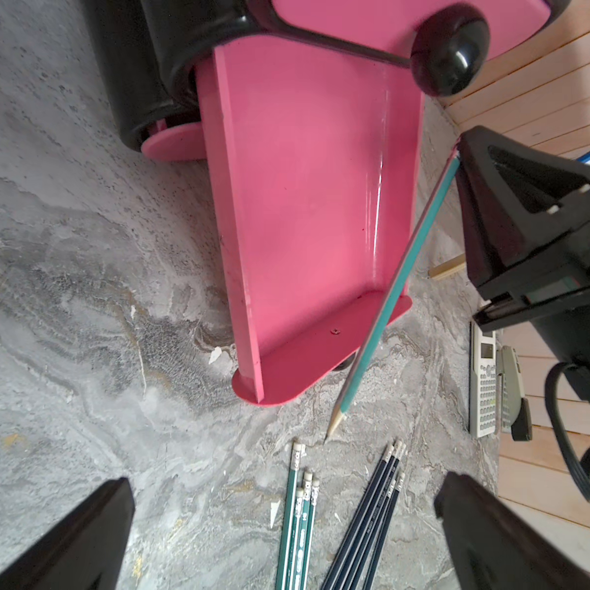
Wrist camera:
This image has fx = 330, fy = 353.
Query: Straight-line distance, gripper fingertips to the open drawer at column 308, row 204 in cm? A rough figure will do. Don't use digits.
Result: seventeen centimetres
